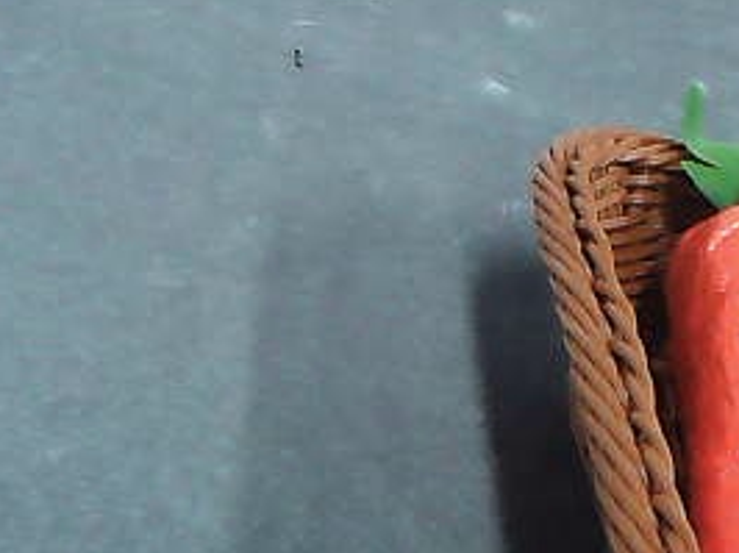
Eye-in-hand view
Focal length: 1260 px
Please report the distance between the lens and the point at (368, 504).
29.6 cm
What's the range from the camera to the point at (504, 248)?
40.2 cm
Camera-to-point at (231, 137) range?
41.7 cm
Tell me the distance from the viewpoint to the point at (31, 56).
42.8 cm
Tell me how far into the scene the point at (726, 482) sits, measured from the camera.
26.5 cm
